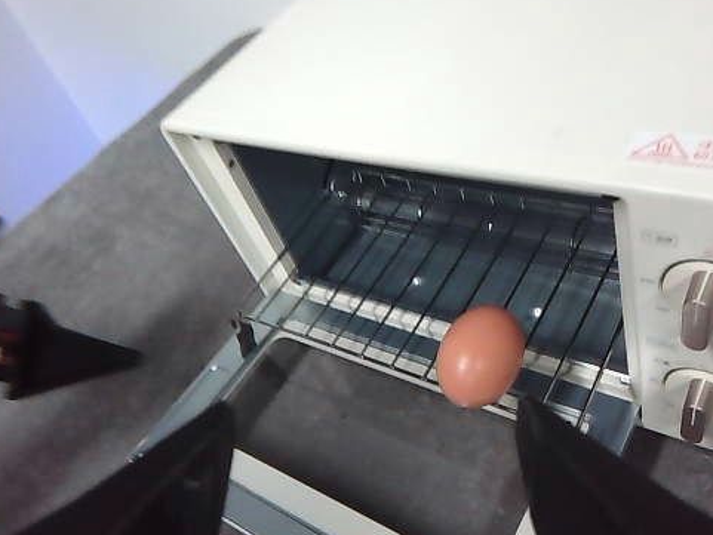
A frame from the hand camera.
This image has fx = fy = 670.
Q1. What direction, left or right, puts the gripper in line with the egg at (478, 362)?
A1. right

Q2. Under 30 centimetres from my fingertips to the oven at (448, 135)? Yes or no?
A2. yes

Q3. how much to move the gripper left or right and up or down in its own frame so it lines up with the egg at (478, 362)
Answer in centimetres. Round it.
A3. 6 right, 11 down

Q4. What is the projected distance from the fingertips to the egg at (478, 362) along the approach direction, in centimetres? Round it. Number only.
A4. 22

